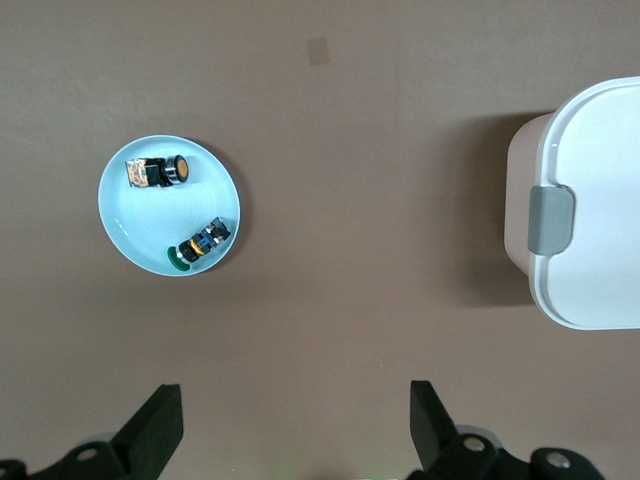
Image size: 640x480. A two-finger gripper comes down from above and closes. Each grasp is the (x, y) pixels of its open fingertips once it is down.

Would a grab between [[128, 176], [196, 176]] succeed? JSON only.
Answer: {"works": true}

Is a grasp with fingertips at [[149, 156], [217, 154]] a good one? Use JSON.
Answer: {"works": false, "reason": "finger_hits_object"}

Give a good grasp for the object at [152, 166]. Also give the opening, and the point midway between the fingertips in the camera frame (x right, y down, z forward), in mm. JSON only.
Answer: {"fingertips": [[157, 149], [166, 194]], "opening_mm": 58, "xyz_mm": [-207, -93, 496]}

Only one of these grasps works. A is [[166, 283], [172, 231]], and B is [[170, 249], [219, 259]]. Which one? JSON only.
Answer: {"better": "A", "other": "too_narrow"}

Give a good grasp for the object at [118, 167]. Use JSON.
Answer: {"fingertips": [[184, 231], [205, 276]]}

